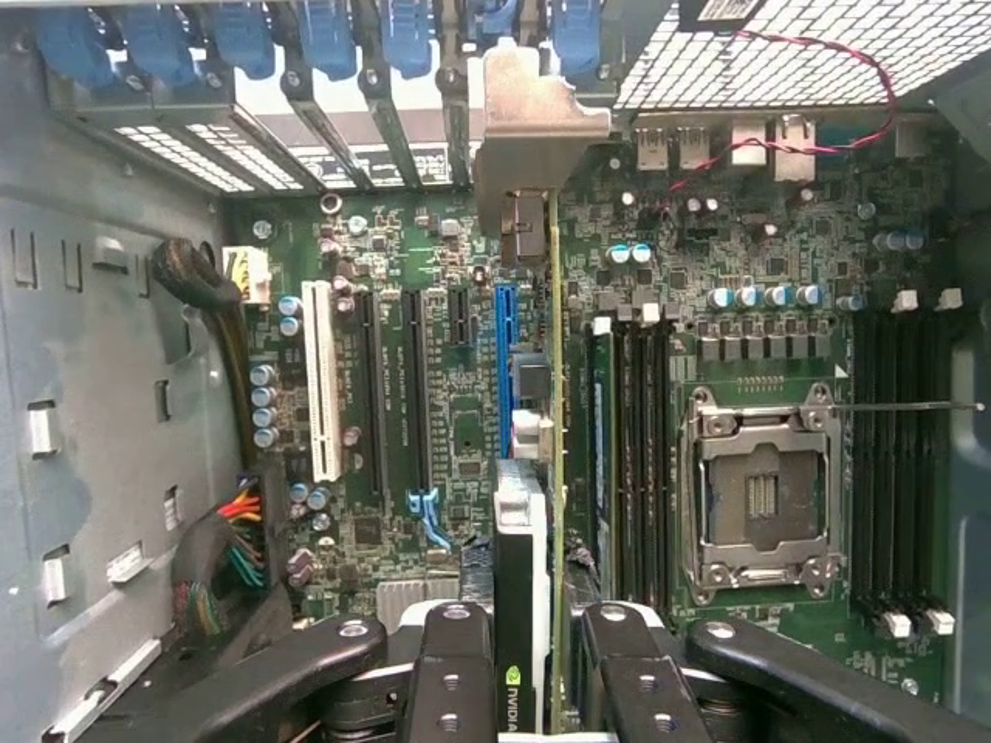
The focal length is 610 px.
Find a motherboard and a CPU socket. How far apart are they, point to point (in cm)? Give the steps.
Motherboard: at (740, 305), depth ≈ 27.4 cm
CPU socket: at (759, 503), depth ≈ 28.1 cm
Offset across the image ≈ 9.2 cm
Depth offset = 28.1 − 27.4 = 0.7 cm
Total distance = √(offset across the image² + depth offset²) = √(9.2² + 0.7²) = 9.2 cm
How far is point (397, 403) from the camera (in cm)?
27.4
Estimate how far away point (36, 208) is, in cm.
15.4
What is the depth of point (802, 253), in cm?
27.5
